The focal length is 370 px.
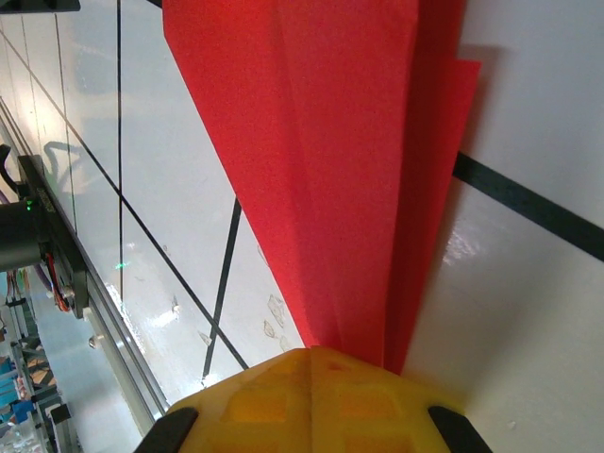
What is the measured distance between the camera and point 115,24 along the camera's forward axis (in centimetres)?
15.5

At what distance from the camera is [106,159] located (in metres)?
0.204

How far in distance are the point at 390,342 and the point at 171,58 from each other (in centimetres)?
11.5

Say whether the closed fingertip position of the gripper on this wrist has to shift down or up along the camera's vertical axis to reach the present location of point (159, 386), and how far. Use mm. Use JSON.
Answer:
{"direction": "down", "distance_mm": 59}

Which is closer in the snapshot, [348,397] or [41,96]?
[348,397]

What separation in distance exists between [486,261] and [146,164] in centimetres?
14.5

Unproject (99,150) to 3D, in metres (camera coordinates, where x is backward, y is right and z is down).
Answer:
(-0.209, -0.114, -0.045)

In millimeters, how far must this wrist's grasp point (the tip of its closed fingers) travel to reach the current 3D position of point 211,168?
70

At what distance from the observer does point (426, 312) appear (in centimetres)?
7.4

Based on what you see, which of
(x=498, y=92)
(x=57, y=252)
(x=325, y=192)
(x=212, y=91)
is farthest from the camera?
(x=57, y=252)

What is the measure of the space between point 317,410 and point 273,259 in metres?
0.045

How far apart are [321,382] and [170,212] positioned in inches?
4.26

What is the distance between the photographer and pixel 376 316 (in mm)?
78

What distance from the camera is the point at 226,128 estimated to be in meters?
0.105

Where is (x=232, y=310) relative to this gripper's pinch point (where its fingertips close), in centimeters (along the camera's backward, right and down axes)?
(-4.0, -2.7, -0.6)

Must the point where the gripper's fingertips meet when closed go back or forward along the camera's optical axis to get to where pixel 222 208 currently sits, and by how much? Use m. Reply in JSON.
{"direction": "forward", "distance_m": 0.030}

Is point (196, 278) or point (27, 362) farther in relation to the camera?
point (27, 362)

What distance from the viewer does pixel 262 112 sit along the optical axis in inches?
3.59

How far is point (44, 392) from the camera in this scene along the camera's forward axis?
9.133 feet

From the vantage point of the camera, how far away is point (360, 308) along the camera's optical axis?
0.079 metres

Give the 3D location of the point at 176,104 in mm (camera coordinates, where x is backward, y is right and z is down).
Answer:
(-131, -44, -45)

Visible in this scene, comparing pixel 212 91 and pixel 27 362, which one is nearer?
pixel 212 91

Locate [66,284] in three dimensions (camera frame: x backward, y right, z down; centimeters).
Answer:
(-32.9, -20.9, 4.8)

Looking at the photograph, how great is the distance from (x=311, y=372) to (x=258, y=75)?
6.9 cm

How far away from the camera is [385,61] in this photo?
0.063m

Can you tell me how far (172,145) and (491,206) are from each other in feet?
0.383

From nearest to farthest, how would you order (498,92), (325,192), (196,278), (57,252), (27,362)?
(498,92) → (325,192) → (196,278) → (57,252) → (27,362)
